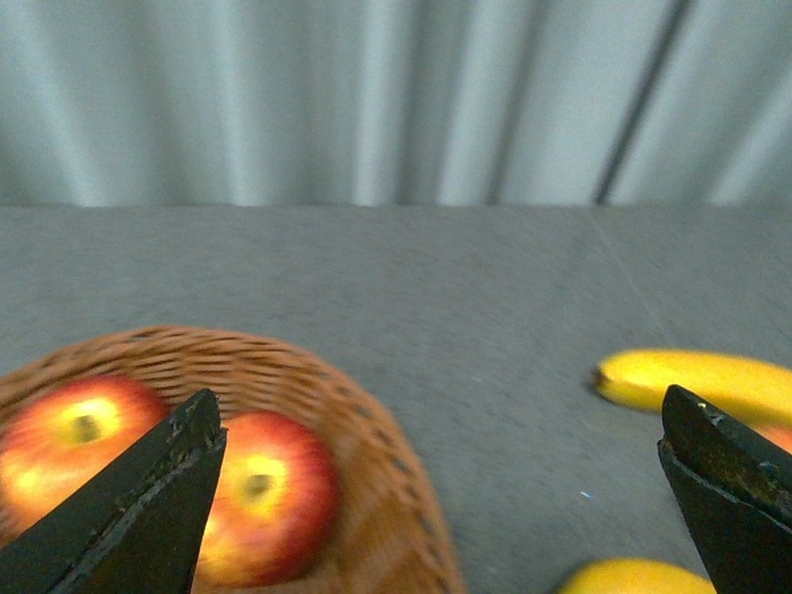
Q1. To check whether a tray fits between them, you run a ruler from the banana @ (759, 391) toward the apple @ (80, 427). Which way in the picture does it point, left or right?
A1. Left

Q2. If you cropped inward from the left edge of this photo, which would be cut off first, the banana or the apple?
A2. The apple

Q3. Cutting a taut straight cable from the camera to each object, which object, the apple or the banana, gets the shorter cable?
A3. The apple

